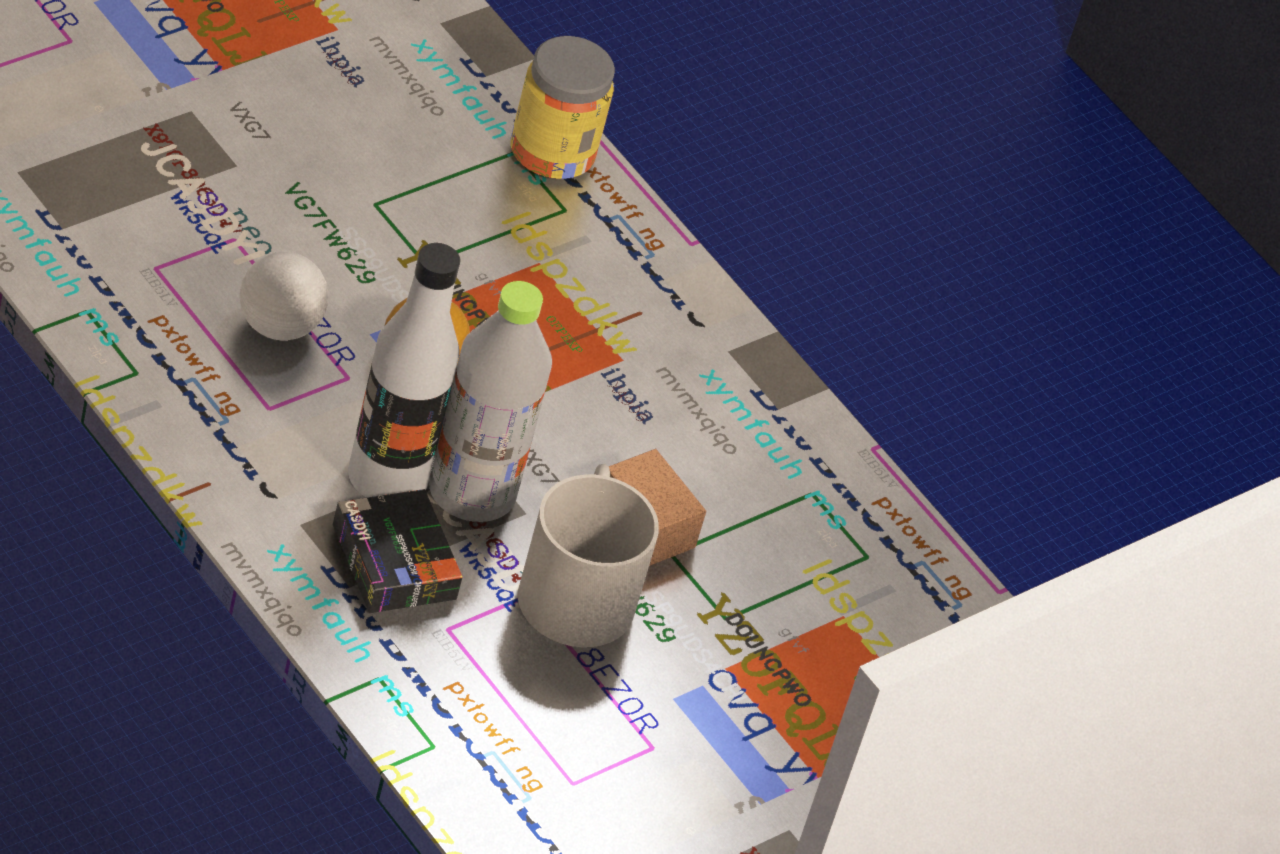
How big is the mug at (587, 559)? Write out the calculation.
Actual size ≈ 12.4 cm
Opposite edges: (565, 644), (610, 477)
Size in pixels = √((610 − 565)² + (644 − 477)²) = 173 px
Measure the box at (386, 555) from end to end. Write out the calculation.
Actual size ≈ 7.3 cm
Opposite edges: (351, 570), (442, 532)
Size in pixels = √((442 − 351)² + (570 − 532)²) = 99 px
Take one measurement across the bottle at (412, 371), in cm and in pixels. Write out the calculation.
Actual size ≈ 5.9 cm
Opposite edges: (372, 362), (452, 381)
Size in pixels = √((452 − 372)² + (381 − 362)²) = 82 px
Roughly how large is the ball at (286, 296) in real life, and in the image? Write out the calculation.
Actual size ≈ 6.6 cm
Opposite edges: (239, 296), (328, 296)
Size in pixels = 328 − 239 = 89 px
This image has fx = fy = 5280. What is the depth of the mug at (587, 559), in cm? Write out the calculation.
Distance from the camera = focal length × actual size ÷ size in pixels = 5280 × 12.4 ÷ 173 = 378.5 cm
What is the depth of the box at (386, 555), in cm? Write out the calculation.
Distance from the camera = focal length × actual size ÷ size in pixels = 5280 × 7.3 ÷ 99 = 389.3 cm
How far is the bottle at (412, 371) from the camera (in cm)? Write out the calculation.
Distance from the camera = focal length × actual size ÷ size in pixels = 5280 × 5.9 ÷ 82 = 379.9 cm
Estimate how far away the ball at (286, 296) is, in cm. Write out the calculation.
Distance from the camera = focal length × actual size ÷ size in pixels = 5280 × 6.6 ÷ 89 = 391.6 cm
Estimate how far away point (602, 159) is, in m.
4.148
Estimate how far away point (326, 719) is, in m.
3.731
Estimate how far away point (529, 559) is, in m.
3.789
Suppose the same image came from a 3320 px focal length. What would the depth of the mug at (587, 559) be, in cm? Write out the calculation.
Distance from the camera = focal length × actual size ÷ size in pixels = 3320 × 12.4 ÷ 173 = 238.0 cm
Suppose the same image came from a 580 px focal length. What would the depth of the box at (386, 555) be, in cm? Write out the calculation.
Distance from the camera = focal length × actual size ÷ size in pixels = 580 × 7.3 ÷ 99 = 42.8 cm
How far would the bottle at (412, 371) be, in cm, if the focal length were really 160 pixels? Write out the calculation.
Distance from the camera = focal length × actual size ÷ size in pixels = 160 × 5.9 ÷ 82 = 11.5 cm
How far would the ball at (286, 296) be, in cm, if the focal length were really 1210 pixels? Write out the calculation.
Distance from the camera = focal length × actual size ÷ size in pixels = 1210 × 6.6 ÷ 89 = 89.7 cm
